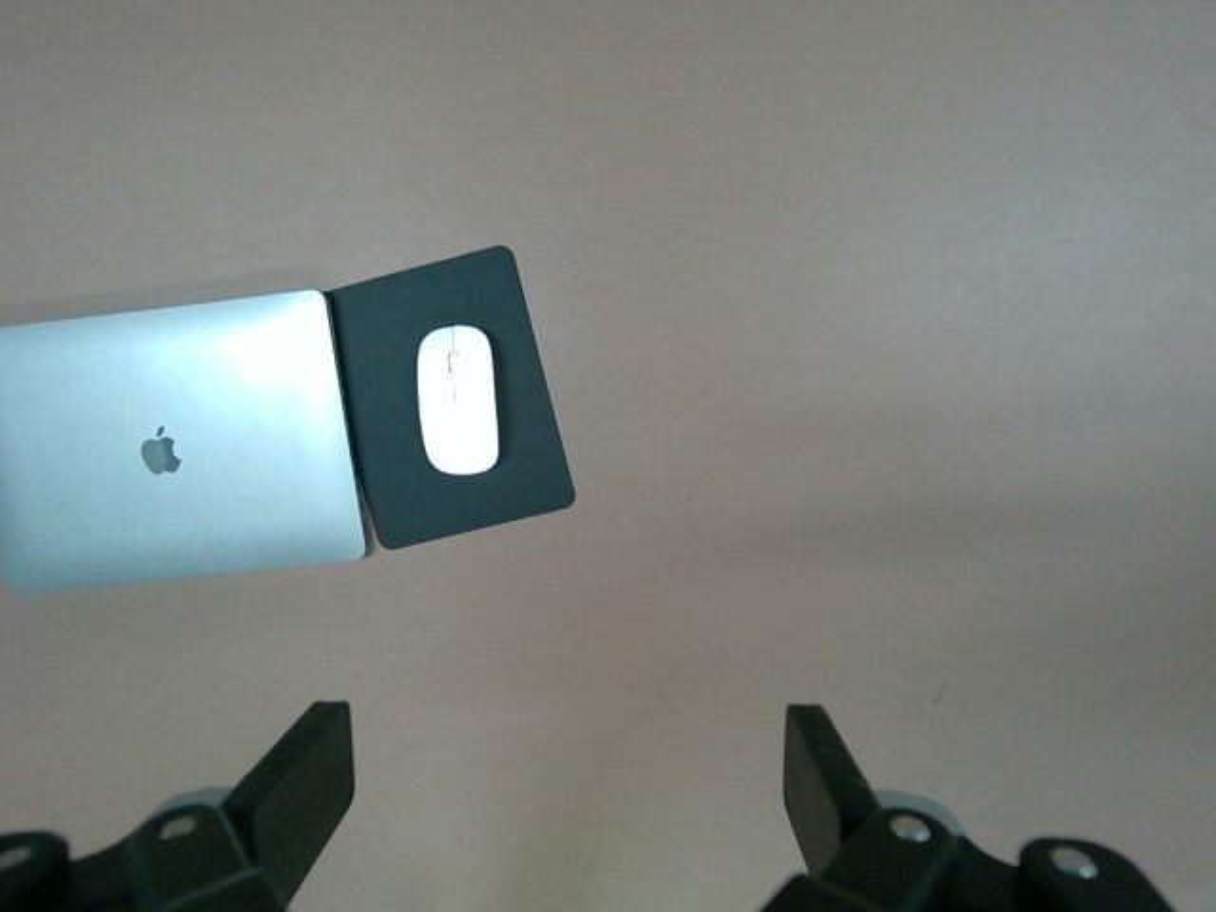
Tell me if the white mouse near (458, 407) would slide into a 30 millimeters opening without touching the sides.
nope
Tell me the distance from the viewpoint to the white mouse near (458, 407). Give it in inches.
about 21.9 inches
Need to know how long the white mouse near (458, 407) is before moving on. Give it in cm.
about 11.1 centimeters
